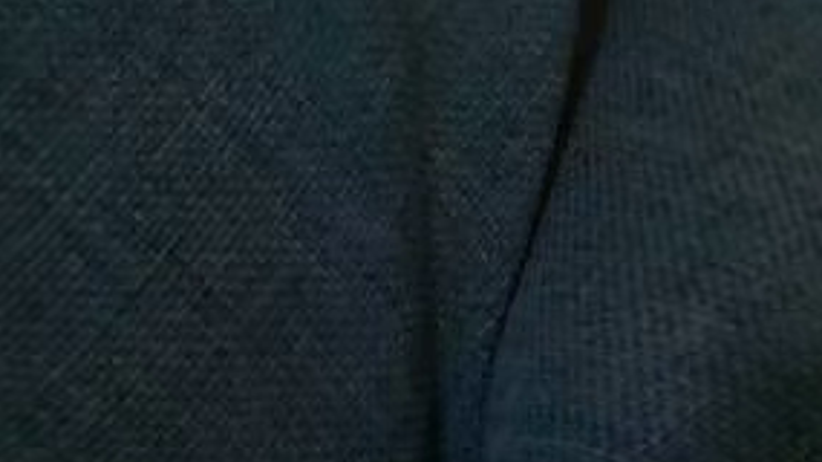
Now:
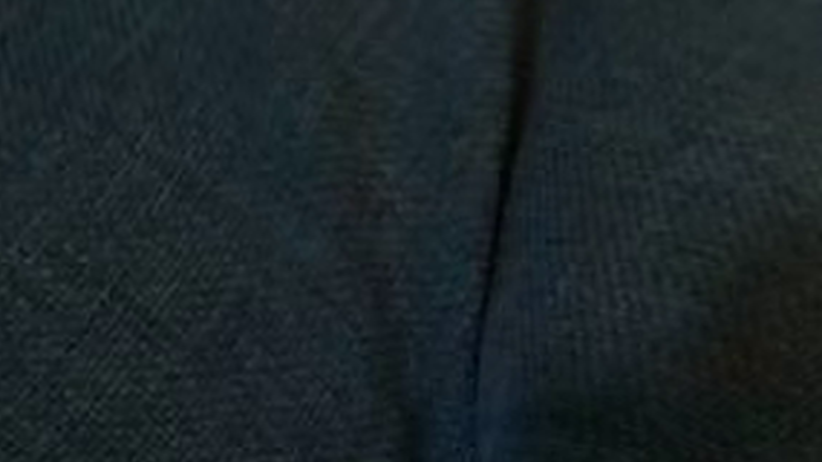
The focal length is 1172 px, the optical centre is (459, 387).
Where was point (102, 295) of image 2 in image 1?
moved
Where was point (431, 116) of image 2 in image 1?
moved
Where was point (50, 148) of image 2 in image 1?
moved
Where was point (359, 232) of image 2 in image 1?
moved
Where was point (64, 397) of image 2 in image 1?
moved
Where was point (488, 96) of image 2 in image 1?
moved
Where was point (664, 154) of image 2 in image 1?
moved
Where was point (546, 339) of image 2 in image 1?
moved
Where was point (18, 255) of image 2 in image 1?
moved
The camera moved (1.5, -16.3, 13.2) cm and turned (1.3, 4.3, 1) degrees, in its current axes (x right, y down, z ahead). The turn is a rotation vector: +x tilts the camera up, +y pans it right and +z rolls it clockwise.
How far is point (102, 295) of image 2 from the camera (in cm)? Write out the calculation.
Same point in image 1: it moved, so can't triangulate
Depth ≈ 10.1 cm
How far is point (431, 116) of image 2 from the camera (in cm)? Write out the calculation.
Same point in image 1: it moved, so can't triangulate
Depth ≈ 11.4 cm
